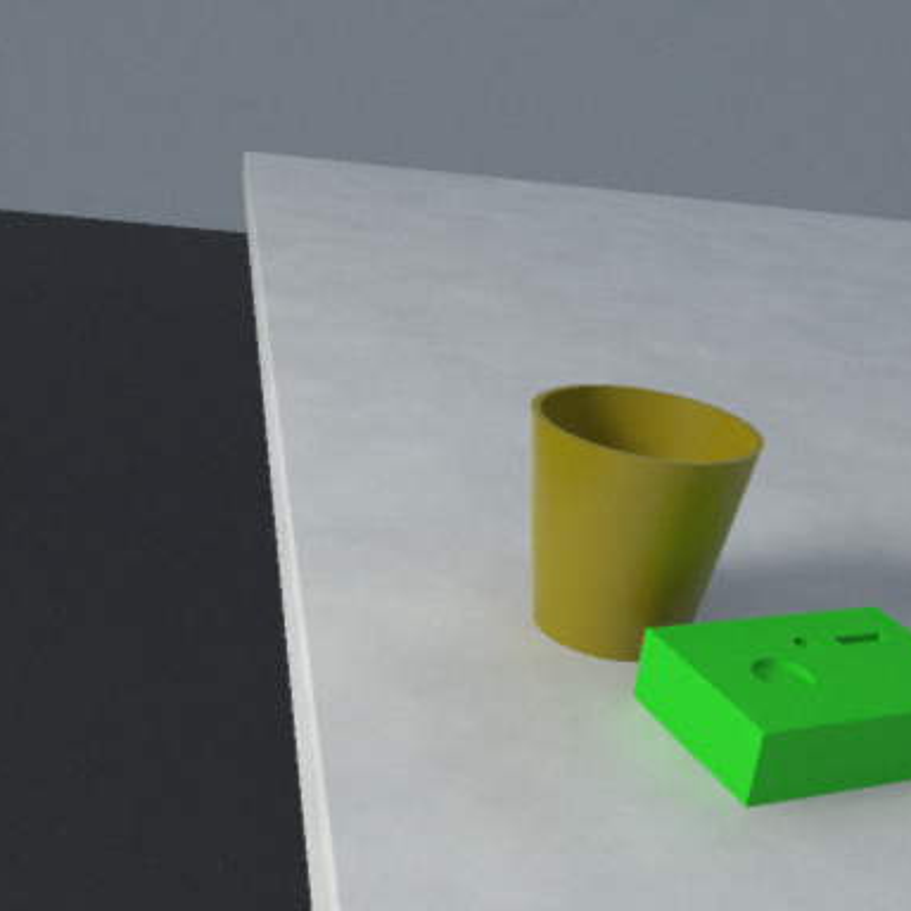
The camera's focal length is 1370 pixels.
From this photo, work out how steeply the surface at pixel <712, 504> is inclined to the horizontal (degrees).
81 deg
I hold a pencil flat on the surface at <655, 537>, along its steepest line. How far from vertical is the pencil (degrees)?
9 deg
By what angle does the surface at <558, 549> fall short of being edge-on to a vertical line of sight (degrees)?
9 deg
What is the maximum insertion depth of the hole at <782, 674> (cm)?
0.3 cm
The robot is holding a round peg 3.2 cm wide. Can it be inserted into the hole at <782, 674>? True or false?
false
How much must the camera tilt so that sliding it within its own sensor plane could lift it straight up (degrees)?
20 deg
